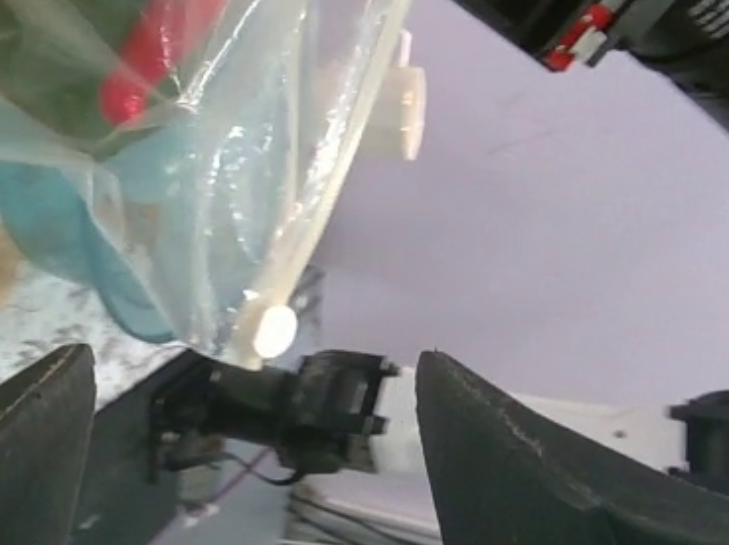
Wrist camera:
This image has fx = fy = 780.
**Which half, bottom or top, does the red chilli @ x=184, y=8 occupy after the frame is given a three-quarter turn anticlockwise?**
top

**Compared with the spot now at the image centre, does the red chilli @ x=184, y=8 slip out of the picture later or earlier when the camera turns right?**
earlier

